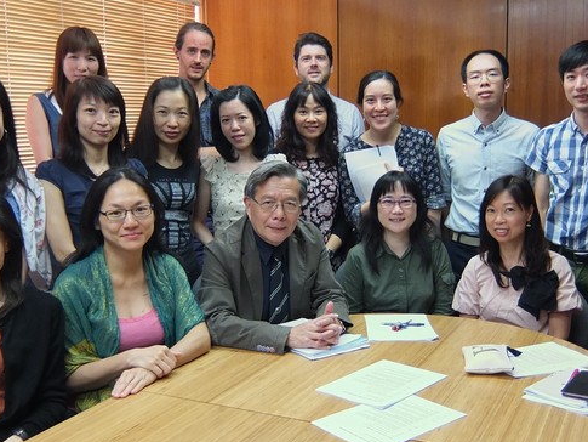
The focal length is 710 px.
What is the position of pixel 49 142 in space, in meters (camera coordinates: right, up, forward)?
(-1.06, 0.34, 3.16)

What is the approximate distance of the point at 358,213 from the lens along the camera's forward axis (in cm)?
322

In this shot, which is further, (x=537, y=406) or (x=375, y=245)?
(x=375, y=245)

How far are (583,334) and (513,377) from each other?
0.84m

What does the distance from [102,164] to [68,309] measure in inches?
30.4

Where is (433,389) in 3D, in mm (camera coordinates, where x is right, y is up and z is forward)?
(378, -455, 1902)

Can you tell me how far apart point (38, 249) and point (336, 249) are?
1337 millimetres

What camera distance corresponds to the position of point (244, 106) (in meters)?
3.05

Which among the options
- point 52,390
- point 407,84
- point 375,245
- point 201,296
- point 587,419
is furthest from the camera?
point 407,84

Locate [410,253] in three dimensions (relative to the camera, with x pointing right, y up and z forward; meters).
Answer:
(0.47, -0.13, 2.85)

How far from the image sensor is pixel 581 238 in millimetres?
2891

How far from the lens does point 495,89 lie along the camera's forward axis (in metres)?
3.17

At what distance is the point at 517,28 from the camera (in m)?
4.08

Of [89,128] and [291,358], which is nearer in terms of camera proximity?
[291,358]

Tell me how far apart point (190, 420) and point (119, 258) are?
26.6 inches

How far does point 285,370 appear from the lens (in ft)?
6.80

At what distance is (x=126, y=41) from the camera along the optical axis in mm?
4744

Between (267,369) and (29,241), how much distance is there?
3.25ft

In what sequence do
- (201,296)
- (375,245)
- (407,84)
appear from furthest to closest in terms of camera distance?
(407,84)
(375,245)
(201,296)

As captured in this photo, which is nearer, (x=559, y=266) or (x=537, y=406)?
(x=537, y=406)

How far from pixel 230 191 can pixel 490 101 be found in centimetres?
124

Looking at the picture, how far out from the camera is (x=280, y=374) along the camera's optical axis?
205 cm

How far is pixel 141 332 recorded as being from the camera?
2195 millimetres
